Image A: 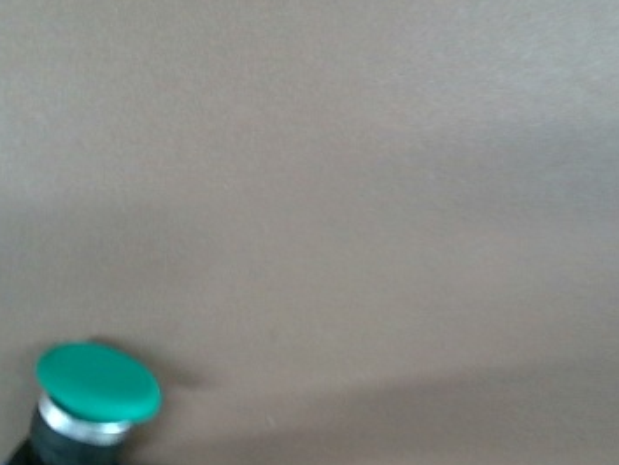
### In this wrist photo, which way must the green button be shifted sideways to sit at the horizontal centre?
right

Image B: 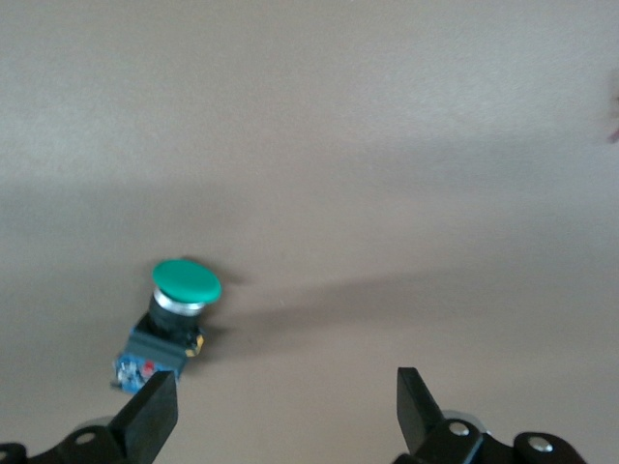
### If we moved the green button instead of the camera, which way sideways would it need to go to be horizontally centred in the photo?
right

